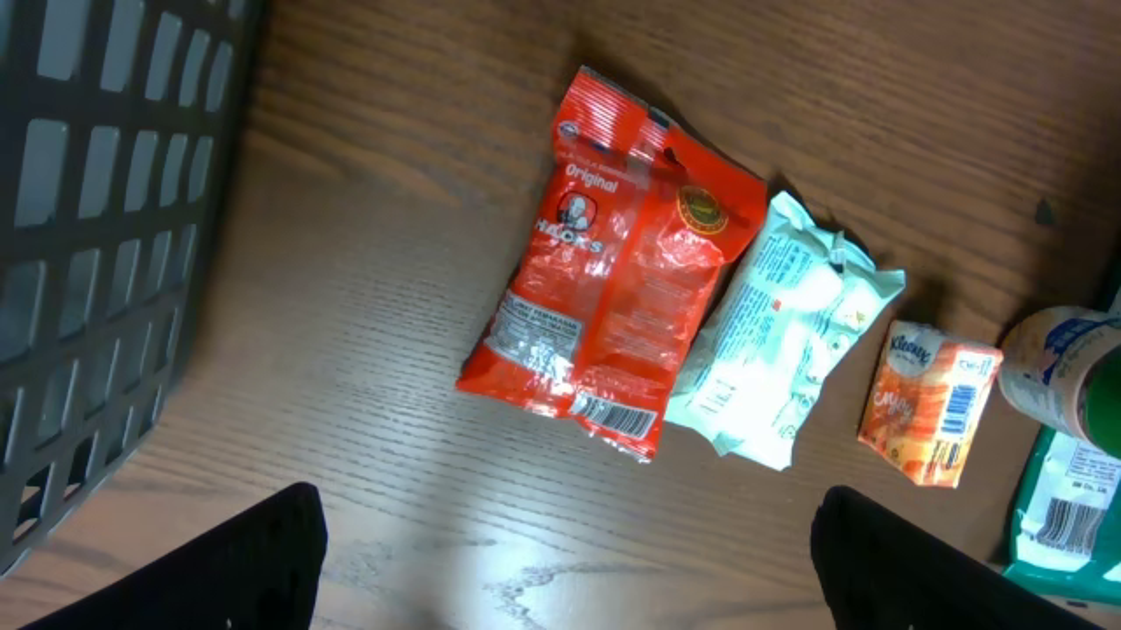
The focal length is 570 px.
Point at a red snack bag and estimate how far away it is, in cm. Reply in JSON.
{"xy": [612, 263], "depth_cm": 26.5}
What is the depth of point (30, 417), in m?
0.161
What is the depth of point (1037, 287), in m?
0.320
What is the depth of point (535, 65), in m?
0.274
